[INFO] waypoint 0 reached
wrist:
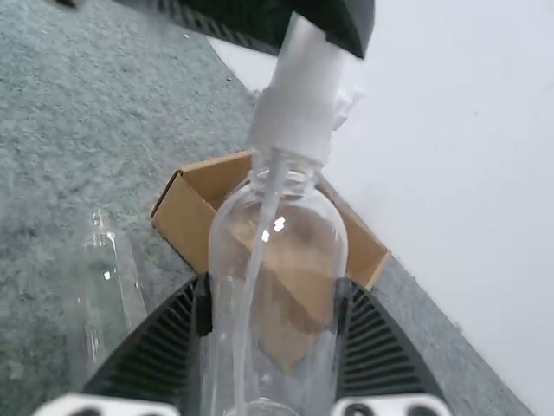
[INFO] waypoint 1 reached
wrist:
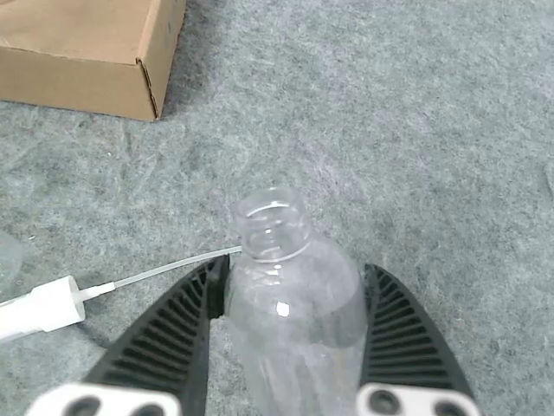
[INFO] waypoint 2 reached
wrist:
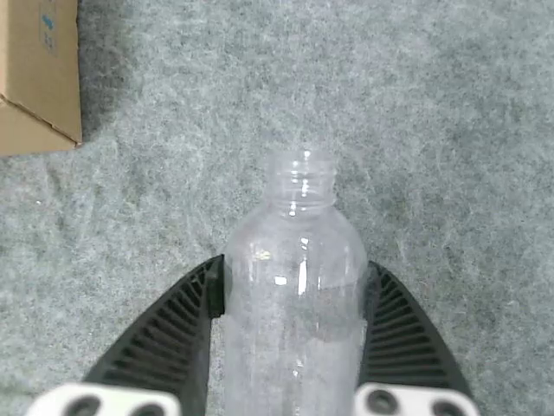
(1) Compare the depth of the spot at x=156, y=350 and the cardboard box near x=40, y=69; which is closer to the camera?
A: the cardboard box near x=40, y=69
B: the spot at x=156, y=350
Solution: B
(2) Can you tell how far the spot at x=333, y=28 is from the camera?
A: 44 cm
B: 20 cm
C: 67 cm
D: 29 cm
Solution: B
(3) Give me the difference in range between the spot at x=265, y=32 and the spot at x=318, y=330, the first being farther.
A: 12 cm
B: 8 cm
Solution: B
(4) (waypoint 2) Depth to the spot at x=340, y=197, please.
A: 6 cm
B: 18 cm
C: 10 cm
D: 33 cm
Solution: B
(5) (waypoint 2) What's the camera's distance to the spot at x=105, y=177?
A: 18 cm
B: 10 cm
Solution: A
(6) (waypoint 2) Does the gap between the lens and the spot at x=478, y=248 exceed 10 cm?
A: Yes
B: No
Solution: A
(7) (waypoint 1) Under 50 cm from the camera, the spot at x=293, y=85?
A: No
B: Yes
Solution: B
